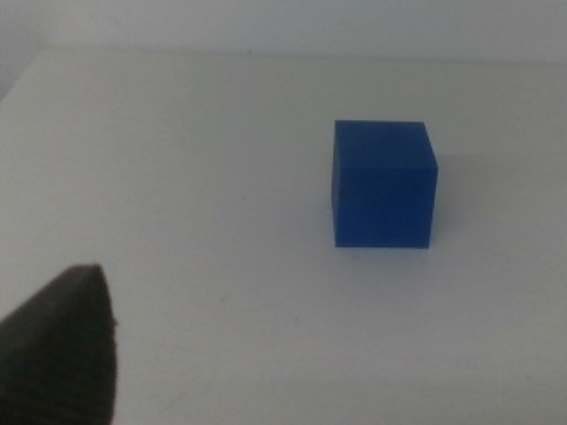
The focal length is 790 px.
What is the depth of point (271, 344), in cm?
34.9
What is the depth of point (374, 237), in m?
0.410
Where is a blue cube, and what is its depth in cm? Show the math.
Location: (382, 175)
Endpoints: (383, 245), (385, 122)
Size in the image = sqrt((385 - 383)^2 + (245 - 122)^2) = 123 px
Actual size: about 6.6 cm
Depth = focal length * actual size / size in the image = 790 * 6.6 / 123 = 42.4 cm
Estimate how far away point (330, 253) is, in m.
0.409
